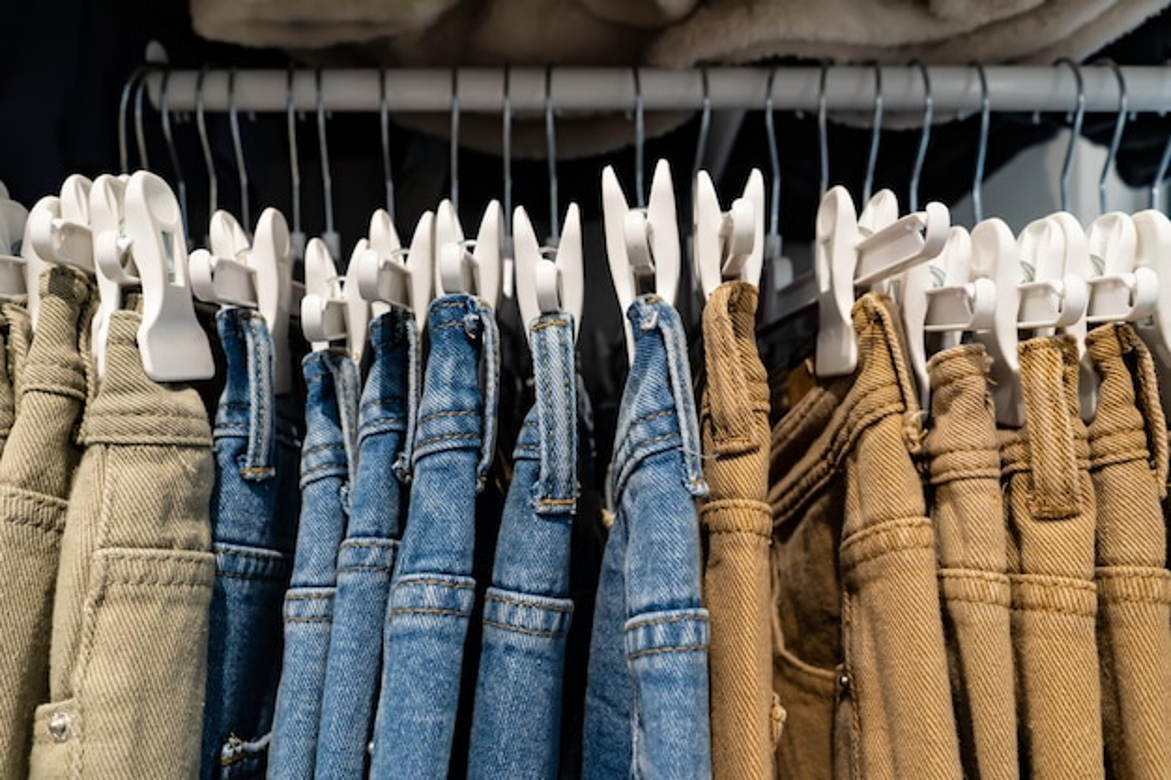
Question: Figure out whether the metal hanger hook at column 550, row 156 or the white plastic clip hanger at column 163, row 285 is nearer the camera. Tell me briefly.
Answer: The white plastic clip hanger is in front.

